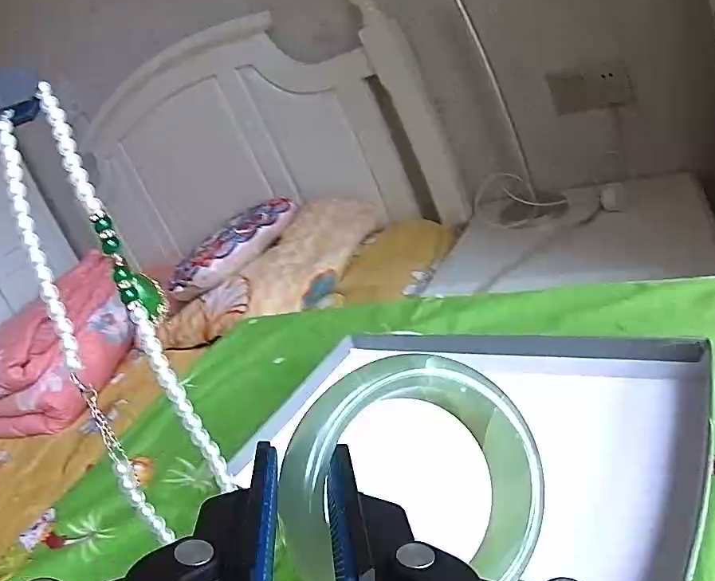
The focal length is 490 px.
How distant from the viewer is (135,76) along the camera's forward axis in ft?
4.193

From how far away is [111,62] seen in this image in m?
1.387

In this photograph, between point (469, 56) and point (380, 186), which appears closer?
point (469, 56)

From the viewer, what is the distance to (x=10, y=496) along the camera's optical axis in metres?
0.805

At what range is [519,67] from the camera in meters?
0.907

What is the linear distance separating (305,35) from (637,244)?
2.837 ft

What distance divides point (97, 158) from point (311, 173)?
93.4 cm

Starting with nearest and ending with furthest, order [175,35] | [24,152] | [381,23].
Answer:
[381,23], [175,35], [24,152]

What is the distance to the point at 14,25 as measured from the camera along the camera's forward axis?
58.24 inches

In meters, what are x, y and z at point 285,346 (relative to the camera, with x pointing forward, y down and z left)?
(0.519, 0.059, 0.076)

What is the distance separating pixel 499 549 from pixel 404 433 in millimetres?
49

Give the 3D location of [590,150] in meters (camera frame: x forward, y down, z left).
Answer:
(0.925, -0.301, -0.493)

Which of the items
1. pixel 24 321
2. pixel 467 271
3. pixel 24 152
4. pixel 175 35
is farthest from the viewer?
pixel 24 152

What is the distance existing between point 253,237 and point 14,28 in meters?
1.619

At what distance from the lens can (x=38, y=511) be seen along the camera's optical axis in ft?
2.360

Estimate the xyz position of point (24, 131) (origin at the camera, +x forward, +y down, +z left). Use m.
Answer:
(1.823, -0.794, 1.513)

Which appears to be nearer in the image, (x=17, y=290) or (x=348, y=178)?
(x=348, y=178)

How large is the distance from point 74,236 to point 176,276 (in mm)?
1311

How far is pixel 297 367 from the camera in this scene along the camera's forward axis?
1.543ft

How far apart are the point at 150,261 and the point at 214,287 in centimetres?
87.3

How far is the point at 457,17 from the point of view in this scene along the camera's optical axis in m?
0.906

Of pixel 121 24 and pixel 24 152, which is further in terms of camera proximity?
pixel 24 152

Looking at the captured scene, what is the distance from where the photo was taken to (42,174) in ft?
6.337
